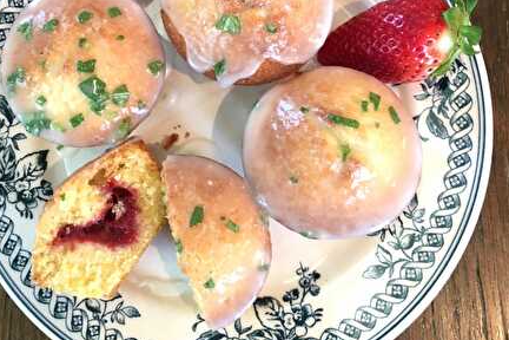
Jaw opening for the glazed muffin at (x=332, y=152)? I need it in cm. 6.7 cm.
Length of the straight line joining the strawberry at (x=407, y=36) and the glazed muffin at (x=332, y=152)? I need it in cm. 5.5 cm.
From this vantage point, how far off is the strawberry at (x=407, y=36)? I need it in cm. 34.7 cm.
